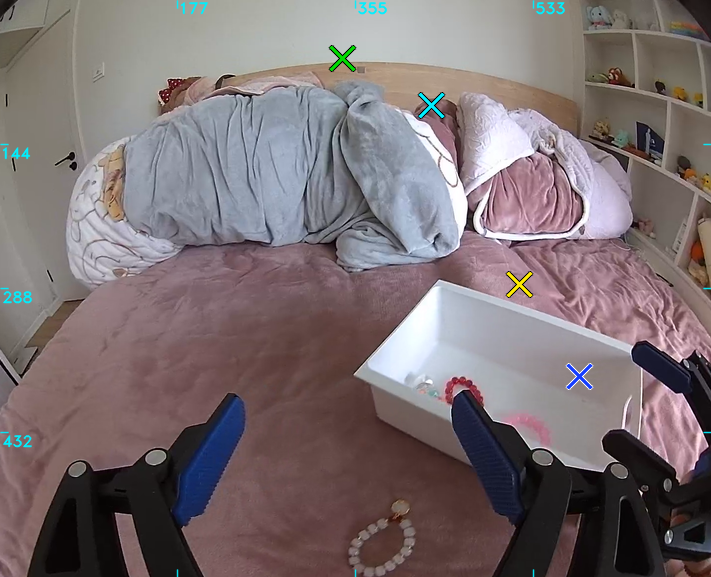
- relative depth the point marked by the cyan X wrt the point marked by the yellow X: 24 cm
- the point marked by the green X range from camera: 96 cm
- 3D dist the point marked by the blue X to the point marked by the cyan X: 81 cm
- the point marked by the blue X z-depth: 29 cm
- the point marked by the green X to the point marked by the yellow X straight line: 107 cm
